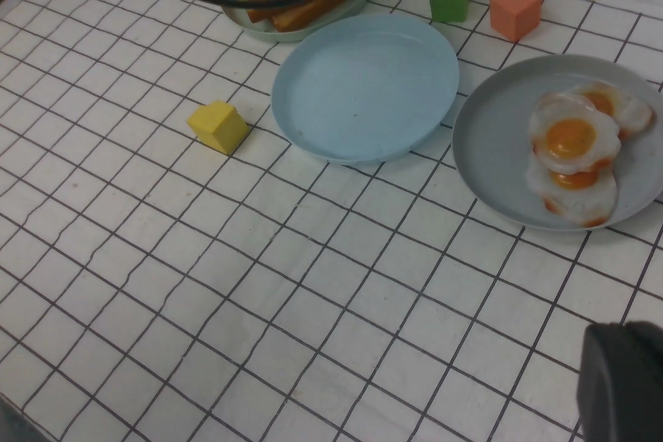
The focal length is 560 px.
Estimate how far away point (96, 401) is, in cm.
45.3
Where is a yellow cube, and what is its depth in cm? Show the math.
Position in the image: (217, 123)
Endpoints: (200, 107), (237, 144)
Size in pixels = √((237 − 200)² + (144 − 107)²) = 52 px
Actual size ≈ 4.9 cm
Distance = focal length × actual size ÷ size in pixels = 560 × 4.9 ÷ 52 = 52.8 cm
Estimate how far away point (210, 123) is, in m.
0.533
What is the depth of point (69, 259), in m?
0.525
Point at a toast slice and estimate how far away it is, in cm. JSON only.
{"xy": [296, 19], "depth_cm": 60.9}
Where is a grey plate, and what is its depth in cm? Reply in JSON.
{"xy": [489, 131], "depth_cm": 51.5}
